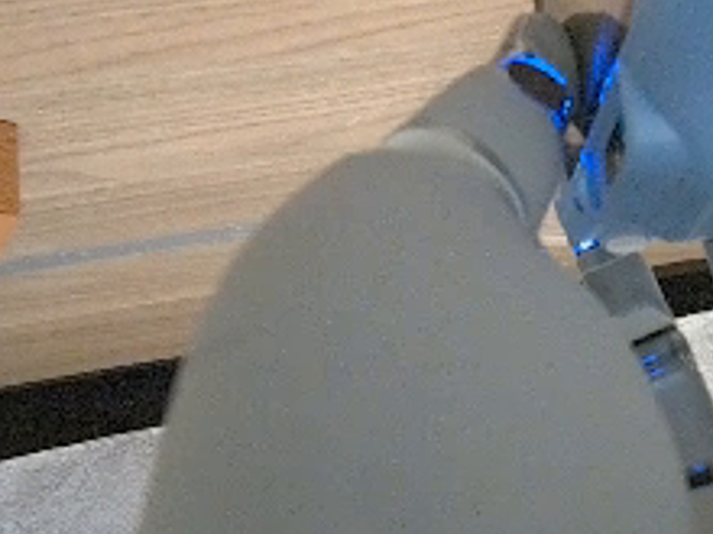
**Of the surface at 390,101 and the surface at 140,399, is the latter farther from the camera? Return a boolean.**
true

**Tell me the distance between the surface at 92,496 and the surface at 102,150. Give it in cm. No need to be exact.**
36 centimetres

**I need to know: is the surface at 98,208 over 100 centimetres from the camera? Return a boolean.**
false

